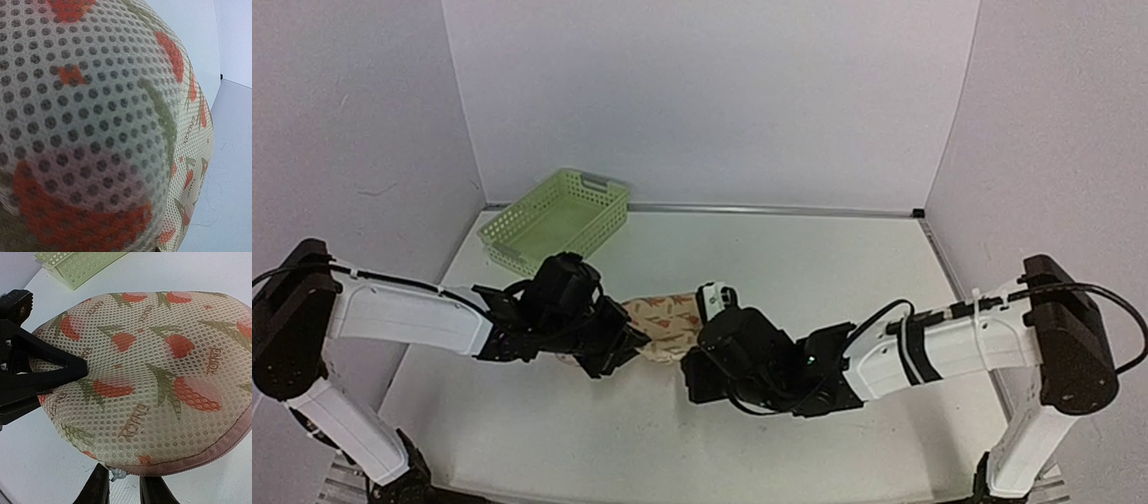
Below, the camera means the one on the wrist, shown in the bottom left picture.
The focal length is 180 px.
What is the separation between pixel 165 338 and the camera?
0.416 ft

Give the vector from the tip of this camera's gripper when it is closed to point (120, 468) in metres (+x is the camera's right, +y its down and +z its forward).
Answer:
(-0.002, -0.007, -0.013)

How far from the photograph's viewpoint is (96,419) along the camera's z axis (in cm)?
9.5

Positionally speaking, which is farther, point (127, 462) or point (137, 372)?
point (137, 372)

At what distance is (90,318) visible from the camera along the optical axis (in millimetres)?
160

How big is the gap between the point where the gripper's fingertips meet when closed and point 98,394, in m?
0.047

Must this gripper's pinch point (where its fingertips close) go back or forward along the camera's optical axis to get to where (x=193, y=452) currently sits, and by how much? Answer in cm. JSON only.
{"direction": "back", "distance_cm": 2.0}

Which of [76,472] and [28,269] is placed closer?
[76,472]

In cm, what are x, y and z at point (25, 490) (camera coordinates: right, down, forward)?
(-15.9, 17.7, 21.4)

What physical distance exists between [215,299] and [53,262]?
1.604ft

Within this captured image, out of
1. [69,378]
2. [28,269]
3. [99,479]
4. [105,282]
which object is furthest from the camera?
[28,269]

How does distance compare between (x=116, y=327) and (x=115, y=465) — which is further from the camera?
(x=116, y=327)

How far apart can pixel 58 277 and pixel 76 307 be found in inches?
11.35

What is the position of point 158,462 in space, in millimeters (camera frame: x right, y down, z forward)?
(15, 39, 76)

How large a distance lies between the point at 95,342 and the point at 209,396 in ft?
0.332

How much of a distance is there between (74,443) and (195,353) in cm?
9.1

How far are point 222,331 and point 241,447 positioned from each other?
0.450 ft

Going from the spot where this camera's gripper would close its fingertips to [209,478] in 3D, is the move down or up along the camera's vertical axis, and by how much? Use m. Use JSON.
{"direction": "down", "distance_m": 0.058}

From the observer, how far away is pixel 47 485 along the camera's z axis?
209mm

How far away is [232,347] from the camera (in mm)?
97

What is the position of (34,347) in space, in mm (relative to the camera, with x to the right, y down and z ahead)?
(-70, -23, 125)

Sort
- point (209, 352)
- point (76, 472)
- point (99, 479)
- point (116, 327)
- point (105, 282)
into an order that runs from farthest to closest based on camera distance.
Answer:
point (105, 282) > point (76, 472) > point (116, 327) > point (209, 352) > point (99, 479)

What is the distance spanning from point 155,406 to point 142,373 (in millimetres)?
28

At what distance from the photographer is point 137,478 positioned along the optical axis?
185 millimetres

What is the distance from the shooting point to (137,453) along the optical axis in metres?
0.079

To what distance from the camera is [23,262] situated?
458 millimetres

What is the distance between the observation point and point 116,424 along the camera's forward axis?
9.0cm
